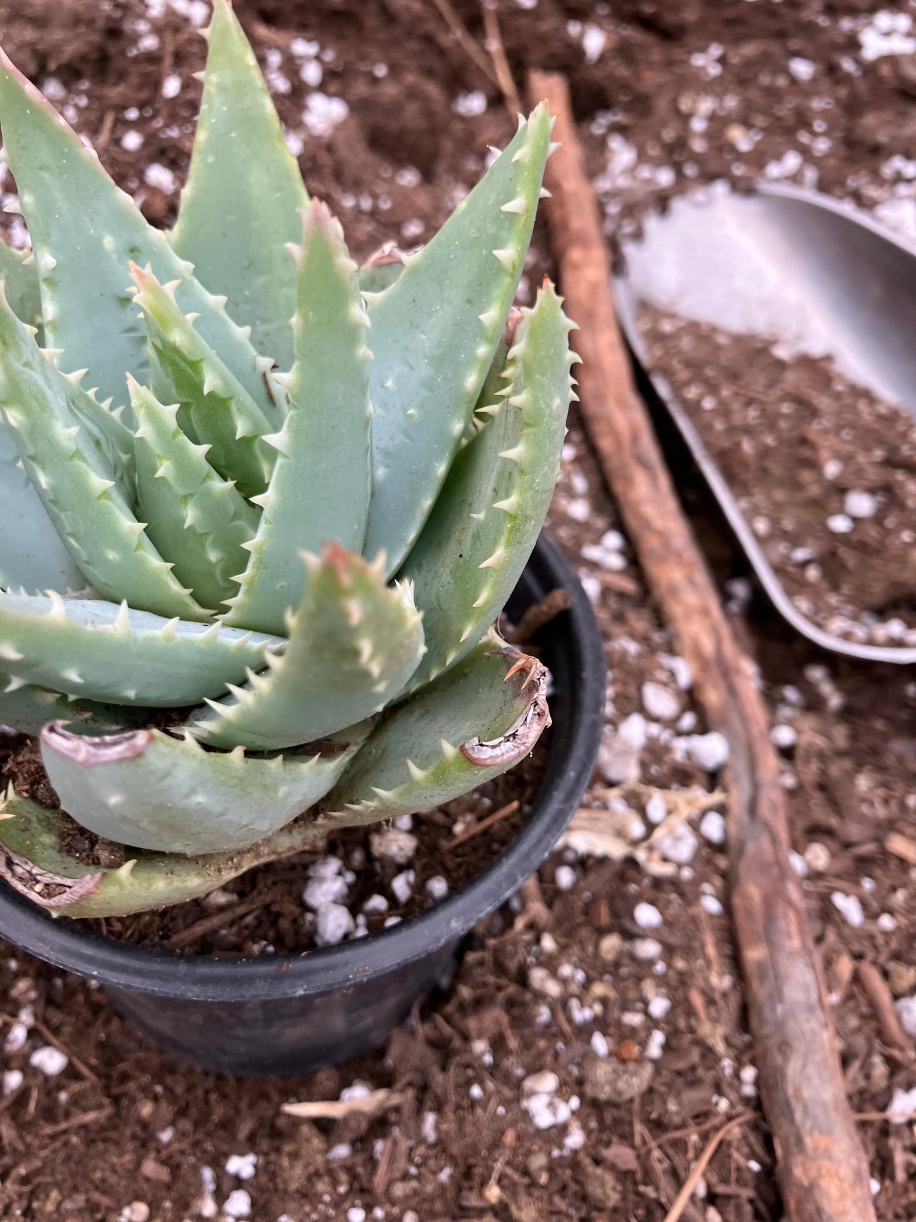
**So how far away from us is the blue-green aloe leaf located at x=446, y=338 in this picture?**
approximately 21.6 centimeters

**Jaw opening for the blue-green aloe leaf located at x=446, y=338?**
approximately 2.3 centimeters

